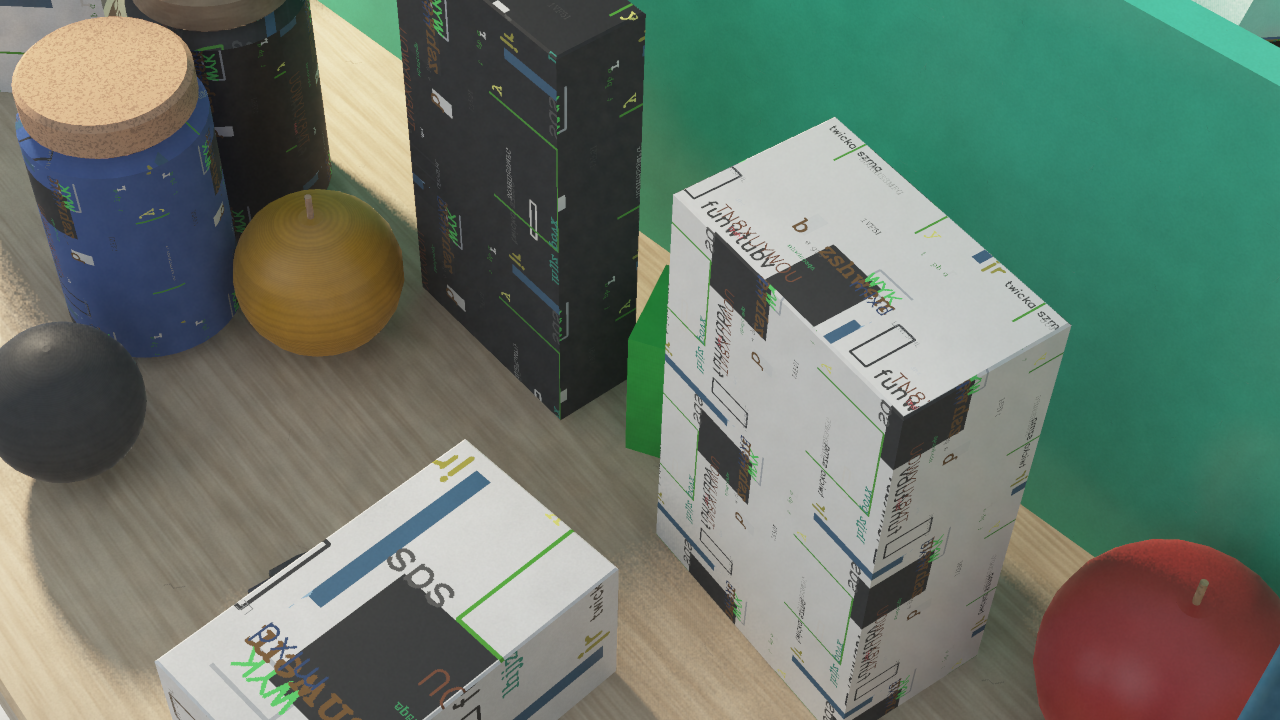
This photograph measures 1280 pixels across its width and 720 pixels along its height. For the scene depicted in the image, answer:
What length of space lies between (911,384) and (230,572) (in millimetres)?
273

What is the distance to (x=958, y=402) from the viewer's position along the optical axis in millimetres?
510

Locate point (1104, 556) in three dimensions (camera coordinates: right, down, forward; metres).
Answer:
(0.145, 0.061, 0.599)

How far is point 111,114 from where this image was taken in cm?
64.0

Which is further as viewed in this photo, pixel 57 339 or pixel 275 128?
pixel 275 128

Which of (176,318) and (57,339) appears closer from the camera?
(57,339)

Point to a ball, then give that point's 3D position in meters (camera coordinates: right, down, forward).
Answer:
[68, 402], at (-0.193, 0.014, 0.646)

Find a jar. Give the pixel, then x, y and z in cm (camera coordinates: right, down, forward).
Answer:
(128, 182), at (-17.4, -6.0, 65.2)

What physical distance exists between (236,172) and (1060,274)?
32.0cm

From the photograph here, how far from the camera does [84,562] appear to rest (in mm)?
663

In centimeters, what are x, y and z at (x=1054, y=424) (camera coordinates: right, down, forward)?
(14.1, 2.2, 65.1)

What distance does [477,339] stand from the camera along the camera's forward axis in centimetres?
73.4

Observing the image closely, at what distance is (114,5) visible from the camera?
801mm

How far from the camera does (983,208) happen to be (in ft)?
2.025

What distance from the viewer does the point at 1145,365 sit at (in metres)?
0.602

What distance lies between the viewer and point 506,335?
710mm

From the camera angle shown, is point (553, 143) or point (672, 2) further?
point (672, 2)

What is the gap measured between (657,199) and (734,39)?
0.105 meters

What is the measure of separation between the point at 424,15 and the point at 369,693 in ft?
0.737
